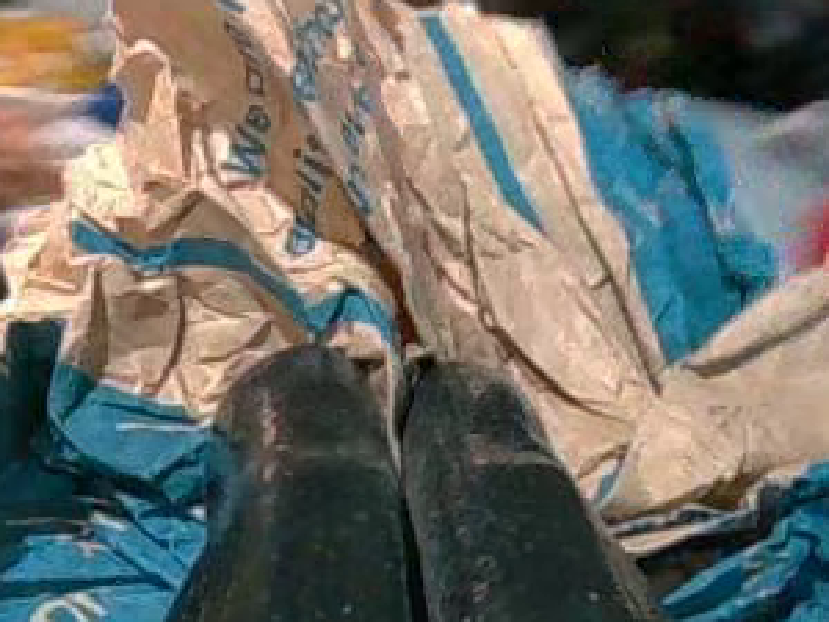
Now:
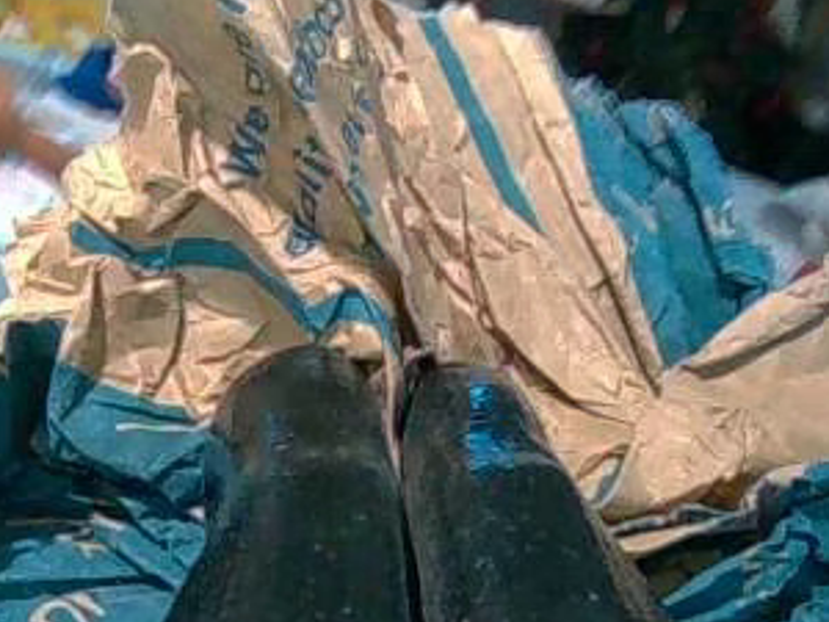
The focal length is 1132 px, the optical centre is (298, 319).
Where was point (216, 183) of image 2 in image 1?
moved
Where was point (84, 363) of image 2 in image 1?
moved
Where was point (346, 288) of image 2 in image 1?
moved
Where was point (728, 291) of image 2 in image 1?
on the gripper
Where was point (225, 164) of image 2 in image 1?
moved
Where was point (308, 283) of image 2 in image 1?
moved
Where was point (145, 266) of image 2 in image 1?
moved
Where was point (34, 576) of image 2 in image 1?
moved
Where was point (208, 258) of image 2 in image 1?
moved
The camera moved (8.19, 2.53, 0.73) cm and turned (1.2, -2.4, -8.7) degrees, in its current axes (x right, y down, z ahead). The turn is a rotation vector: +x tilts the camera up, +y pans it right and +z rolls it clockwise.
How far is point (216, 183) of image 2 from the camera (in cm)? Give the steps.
Same point in image 1: it moved, so can't triangulate
Depth ≈ 12.3 cm
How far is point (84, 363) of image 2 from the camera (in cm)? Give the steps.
Same point in image 1: it moved, so can't triangulate
Depth ≈ 11.8 cm
